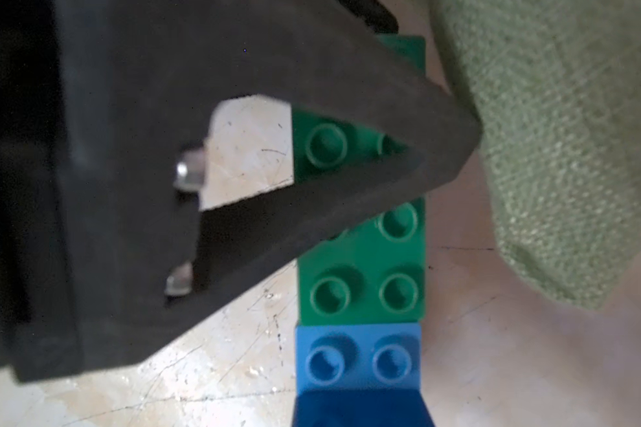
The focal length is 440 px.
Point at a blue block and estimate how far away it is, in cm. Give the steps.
Location: (344, 356)
Edge pixels: (295, 358), (418, 356)
Span in pixels = √((418 − 295)² + (358 − 356)²) = 123 px
Actual span ≈ 3.1 cm
Depth = focal length × actual span ÷ span in pixels = 440 × 3.1 ÷ 123 = 11.1 cm
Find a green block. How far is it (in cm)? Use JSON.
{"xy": [361, 272], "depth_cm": 10.9}
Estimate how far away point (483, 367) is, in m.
0.186
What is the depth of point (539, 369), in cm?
18.5
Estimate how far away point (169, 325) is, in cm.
7.0
